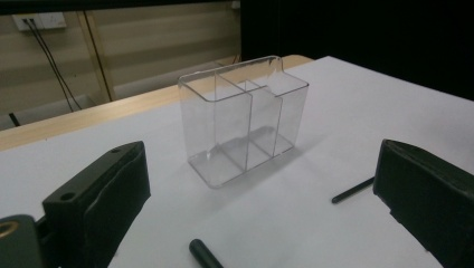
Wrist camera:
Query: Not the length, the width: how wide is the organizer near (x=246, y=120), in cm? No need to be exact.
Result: 13 cm.
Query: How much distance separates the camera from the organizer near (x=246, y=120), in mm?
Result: 223 mm.
